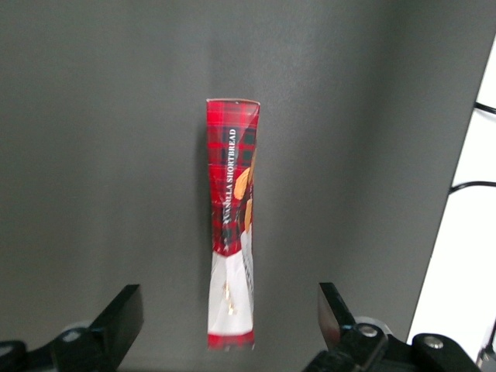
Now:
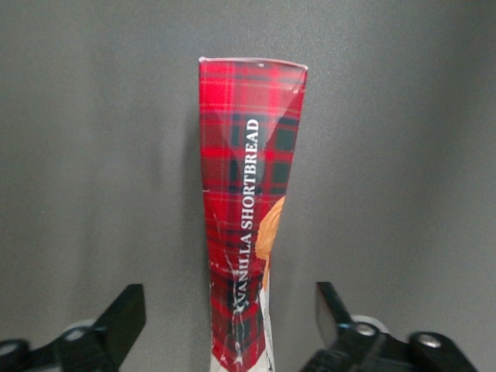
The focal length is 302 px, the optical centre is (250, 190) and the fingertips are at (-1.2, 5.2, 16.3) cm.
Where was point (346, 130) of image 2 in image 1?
[301, 133]
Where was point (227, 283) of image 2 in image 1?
[220, 210]
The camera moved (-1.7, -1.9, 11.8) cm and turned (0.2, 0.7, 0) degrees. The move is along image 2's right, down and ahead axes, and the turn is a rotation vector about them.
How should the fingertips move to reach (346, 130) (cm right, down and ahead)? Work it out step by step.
In image 1: (301, 133)
Lens distortion: small
Corrected for the turn = (301, 133) rotated by (-0.2, -0.7, 0) degrees = (297, 134)
Parallax in x = 297 - 346 = -49 px
Pixels from centre = 297 - 250 = 47 px
Depth = (focal length * move right - pixels from centre * move ahead) / parallax = (302 * (-1.7) - 47 * 11.8) / (-49) = (-513.4 - 554.6) / (-49) = -1068 / (-49) = 21.8 cm
Right of the camera = (x - centre x) * depth / focal length = (346 - 250) * 21.8 / 302 = 6.9 cm
Down from the camera = (y - centre y) * depth / focal length = (130 - 190) * 21.8 / 302 = -4.3 cm
Offset = (right, down, depth) - fingertips = (6.9, -4.3, 21.8) - (-1.2, 5.2, 16.3) = (8.1, -9.5, 5.5) cm
Between the fingers? no
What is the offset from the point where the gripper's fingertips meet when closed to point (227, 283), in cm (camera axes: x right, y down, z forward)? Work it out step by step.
In image 1: (220, 210)
Lens distortion: small
Corrected for the turn = (220, 210) rotated by (-0.2, -0.7, 0) degrees = (216, 211)
Parallax in y = 211 - 283 = -72 px
Pixels from centre = 211 - 190 = 21 px
Depth = (focal length * move down - pixels from centre * move ahead) / parallax = (302 * (-1.9) - 21 * 11.8) / (-72) = (-573.8 - 247.8) / (-72) = -821.6 / (-72) = 11.4 cm
Right of the camera = (x - centre x) * depth / focal length = (227 - 250) * 11.4 / 302 = -0.9 cm
Down from the camera = (y - centre y) * depth / focal length = (283 - 190) * 11.4 / 302 = 3.5 cm
Offset = (right, down, depth) - fingertips = (-0.9, 3.5, 11.4) - (-1.2, 5.2, 16.3) = (0.3, -1.7, -4.9) cm
Between the fingers? no
